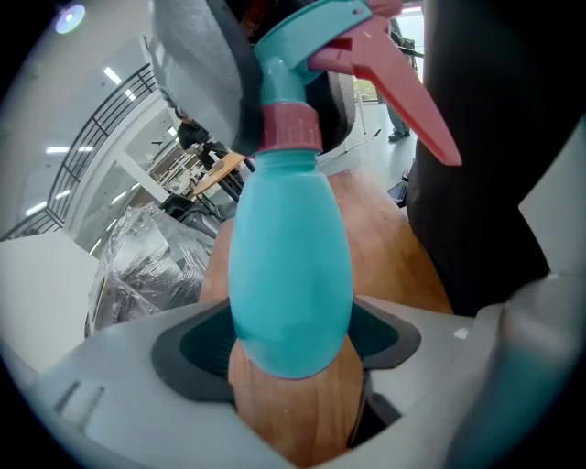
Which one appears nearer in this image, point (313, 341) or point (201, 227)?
point (313, 341)

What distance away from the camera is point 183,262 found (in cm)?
47.0

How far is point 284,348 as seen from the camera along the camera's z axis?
54 millimetres

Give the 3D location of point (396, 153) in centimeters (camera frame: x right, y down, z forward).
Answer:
(130.4, -97.1, 136.8)

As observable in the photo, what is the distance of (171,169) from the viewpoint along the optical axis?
2517 millimetres

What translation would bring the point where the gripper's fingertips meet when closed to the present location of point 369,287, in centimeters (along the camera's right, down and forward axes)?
(12.3, 4.4, 9.8)

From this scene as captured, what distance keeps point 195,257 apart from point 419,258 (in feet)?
2.513

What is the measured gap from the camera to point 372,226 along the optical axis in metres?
0.267

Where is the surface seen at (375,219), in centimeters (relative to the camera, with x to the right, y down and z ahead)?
(18.0, -2.3, 27.2)

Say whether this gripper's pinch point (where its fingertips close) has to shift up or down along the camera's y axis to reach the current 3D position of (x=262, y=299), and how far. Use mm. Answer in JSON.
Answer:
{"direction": "up", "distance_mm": 24}

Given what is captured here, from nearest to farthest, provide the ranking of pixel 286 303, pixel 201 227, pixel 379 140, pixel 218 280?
1. pixel 286 303
2. pixel 218 280
3. pixel 201 227
4. pixel 379 140

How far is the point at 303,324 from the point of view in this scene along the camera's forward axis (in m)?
0.052

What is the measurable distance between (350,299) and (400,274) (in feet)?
0.676

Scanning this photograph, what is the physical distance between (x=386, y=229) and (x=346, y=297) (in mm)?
252

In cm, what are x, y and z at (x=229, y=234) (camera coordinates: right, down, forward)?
(-23.6, 1.4, 48.7)

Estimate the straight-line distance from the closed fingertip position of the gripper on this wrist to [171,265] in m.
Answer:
0.555

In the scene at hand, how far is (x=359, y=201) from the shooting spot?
1.035ft

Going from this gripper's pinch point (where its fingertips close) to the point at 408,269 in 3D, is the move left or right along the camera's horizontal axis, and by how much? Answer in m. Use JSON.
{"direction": "right", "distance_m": 0.192}

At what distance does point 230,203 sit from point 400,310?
2524mm

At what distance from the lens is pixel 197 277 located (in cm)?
49.1

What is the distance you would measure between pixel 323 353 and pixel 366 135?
273.1 cm

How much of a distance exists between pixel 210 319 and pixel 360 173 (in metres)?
0.448

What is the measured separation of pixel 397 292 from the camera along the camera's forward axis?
0.597 feet

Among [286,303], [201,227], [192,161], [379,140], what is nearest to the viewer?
[286,303]

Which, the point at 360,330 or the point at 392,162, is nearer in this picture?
the point at 360,330

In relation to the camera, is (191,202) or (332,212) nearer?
(332,212)

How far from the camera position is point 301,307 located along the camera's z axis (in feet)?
0.171
